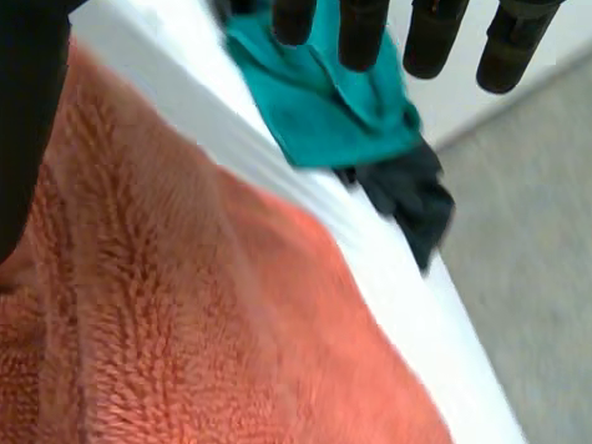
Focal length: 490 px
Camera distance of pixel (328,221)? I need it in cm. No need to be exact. ~43 cm.
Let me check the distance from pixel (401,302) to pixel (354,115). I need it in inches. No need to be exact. ~7 in.
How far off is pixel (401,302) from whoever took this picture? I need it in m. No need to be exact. ~0.49 m.
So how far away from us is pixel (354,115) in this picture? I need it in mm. ~490 mm.
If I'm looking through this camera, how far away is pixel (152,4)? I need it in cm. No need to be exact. ~38 cm.
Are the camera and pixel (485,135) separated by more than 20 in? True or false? True.
